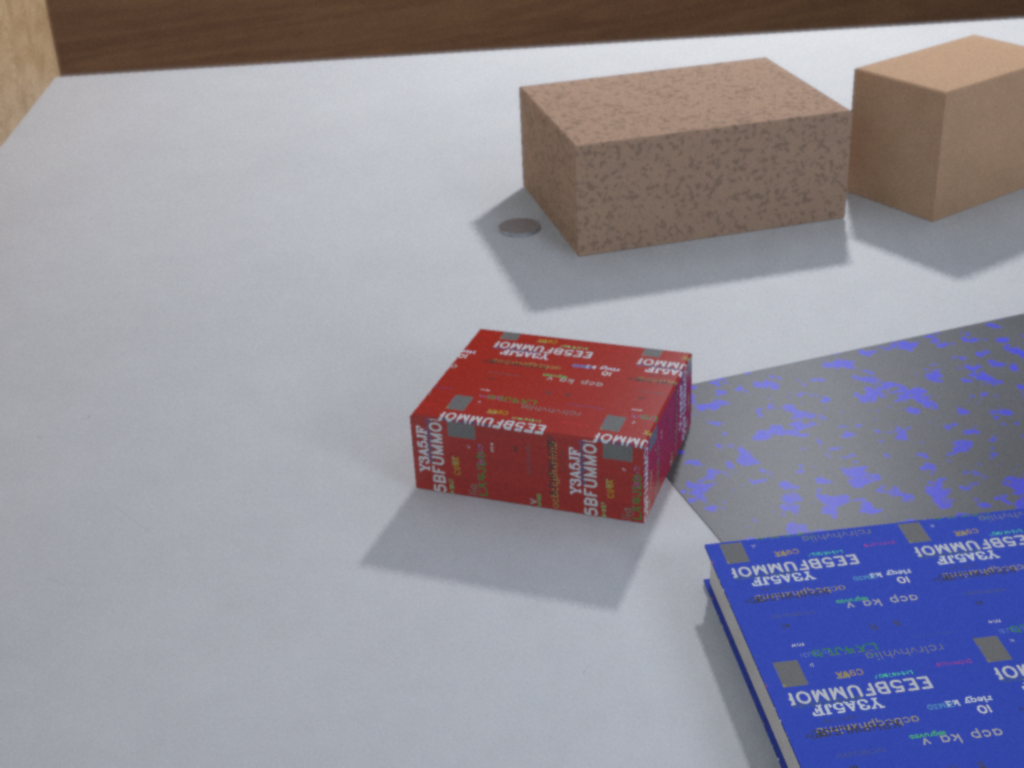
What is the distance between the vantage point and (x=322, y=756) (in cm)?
38.2

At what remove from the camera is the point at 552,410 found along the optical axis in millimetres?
479

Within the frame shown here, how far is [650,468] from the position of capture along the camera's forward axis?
468 millimetres

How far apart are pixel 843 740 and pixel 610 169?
351 millimetres

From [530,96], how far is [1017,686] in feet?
1.39

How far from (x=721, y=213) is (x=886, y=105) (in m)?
0.10

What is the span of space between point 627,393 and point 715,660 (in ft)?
0.36

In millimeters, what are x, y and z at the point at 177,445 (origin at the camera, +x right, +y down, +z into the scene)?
(-125, 23, 531)

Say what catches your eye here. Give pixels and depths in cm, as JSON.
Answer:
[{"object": "box", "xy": [554, 424], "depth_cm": 47.0}]

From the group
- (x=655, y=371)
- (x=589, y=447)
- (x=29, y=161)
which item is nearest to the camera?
(x=589, y=447)

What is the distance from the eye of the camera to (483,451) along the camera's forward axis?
0.48 m

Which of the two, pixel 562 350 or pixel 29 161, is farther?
pixel 29 161

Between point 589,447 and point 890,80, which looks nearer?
point 589,447

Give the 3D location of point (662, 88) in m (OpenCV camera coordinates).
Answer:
(0.076, -0.148, 0.713)

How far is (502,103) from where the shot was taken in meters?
0.88

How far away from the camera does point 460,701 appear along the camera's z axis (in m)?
0.40

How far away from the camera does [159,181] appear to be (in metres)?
0.79

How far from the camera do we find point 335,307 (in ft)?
2.07
